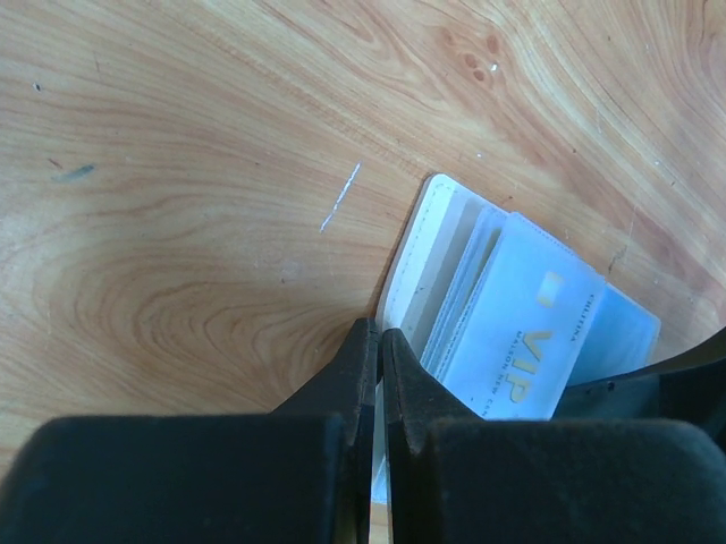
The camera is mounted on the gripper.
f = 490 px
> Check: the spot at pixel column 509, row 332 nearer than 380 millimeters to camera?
yes
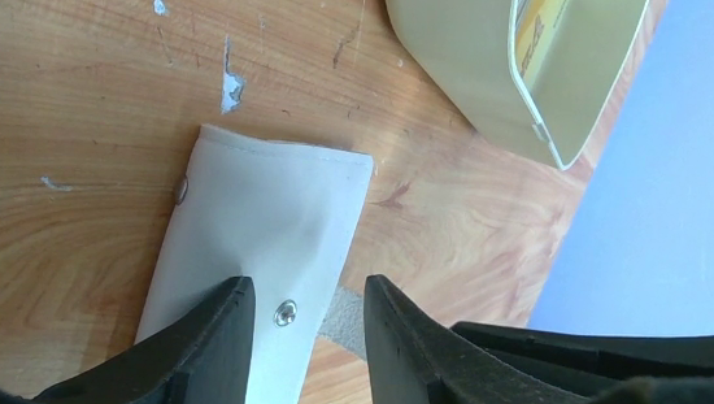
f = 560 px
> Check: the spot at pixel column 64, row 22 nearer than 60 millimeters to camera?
no
